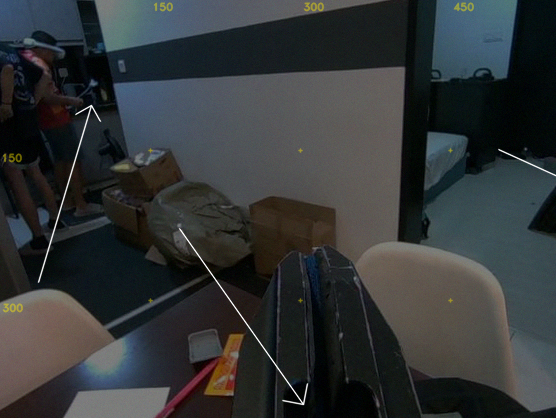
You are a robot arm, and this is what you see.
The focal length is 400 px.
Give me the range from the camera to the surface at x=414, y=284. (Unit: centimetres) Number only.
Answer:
72.3
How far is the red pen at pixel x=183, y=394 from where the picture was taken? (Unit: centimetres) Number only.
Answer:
54.5
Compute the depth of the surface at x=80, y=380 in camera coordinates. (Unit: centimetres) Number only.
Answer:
59.9
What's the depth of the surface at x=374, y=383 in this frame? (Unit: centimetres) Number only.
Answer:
6.5
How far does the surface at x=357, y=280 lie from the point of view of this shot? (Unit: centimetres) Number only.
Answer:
8.9
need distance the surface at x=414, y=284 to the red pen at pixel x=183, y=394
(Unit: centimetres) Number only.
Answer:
43.8
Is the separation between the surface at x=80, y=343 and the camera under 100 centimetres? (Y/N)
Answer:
Y
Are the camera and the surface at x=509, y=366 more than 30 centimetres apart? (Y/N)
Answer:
Y
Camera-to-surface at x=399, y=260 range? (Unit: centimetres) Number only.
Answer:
74.5
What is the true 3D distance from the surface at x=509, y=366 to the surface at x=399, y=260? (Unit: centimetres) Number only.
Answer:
24.0
